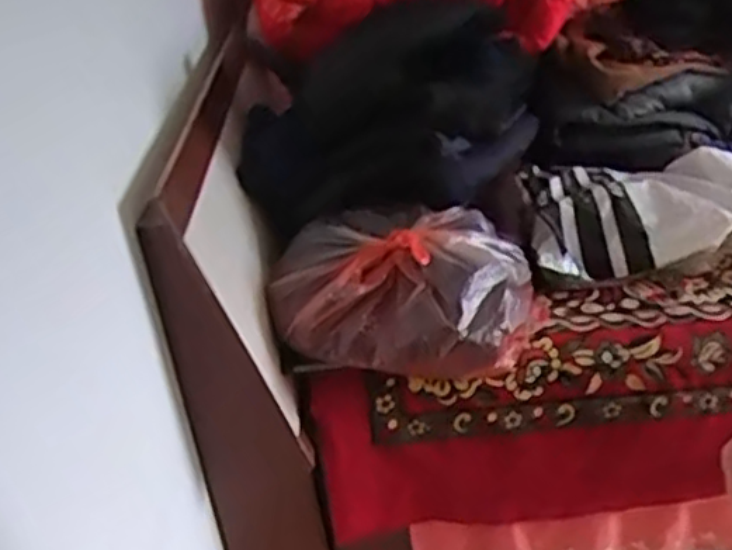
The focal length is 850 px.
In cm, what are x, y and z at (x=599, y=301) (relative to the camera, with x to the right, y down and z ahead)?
(37.7, 4.3, 135.0)

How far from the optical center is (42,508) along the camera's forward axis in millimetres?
1218

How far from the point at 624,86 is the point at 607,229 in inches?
17.65

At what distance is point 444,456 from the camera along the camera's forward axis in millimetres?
1358

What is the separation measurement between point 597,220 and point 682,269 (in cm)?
16.5

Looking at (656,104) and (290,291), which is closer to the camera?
(290,291)

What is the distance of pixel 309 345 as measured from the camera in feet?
3.943

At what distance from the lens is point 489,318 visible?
1.159 metres

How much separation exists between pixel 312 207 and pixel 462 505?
0.538 metres

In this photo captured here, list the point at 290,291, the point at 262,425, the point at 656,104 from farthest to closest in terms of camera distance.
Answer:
the point at 656,104 > the point at 262,425 > the point at 290,291

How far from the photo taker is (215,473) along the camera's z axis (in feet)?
4.491

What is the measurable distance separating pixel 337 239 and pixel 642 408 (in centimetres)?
53.0

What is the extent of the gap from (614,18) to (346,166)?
0.821m

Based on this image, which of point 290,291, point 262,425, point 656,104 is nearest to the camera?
point 290,291

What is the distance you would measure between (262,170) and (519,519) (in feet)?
2.285

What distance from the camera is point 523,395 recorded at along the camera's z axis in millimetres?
1247

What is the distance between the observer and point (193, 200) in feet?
3.676

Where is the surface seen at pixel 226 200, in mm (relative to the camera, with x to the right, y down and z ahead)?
(-198, -106, 1222)

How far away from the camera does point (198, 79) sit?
4.934ft

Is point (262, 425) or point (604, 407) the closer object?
point (604, 407)

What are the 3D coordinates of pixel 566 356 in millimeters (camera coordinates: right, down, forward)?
(300, 122, 1249)

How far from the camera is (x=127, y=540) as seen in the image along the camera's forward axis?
1318 millimetres
